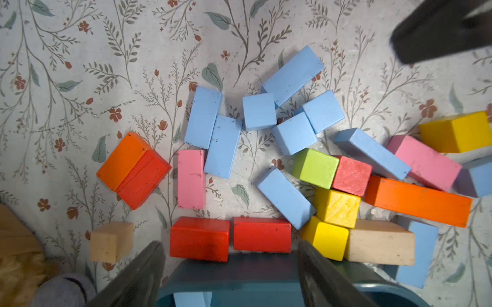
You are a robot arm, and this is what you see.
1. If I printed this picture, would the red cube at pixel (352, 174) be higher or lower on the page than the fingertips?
The red cube at pixel (352, 174) is higher in the picture.
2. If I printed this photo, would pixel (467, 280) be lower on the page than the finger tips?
Yes.
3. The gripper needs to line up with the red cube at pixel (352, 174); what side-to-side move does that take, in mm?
112 millimetres right, more or less.
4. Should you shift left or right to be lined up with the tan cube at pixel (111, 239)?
left
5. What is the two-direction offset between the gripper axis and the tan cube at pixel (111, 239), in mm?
Move 122 millimetres left and 62 millimetres down.
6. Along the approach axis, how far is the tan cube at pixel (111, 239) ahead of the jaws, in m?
0.05 metres more.
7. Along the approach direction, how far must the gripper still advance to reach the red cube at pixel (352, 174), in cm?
Around 7 centimetres to go.
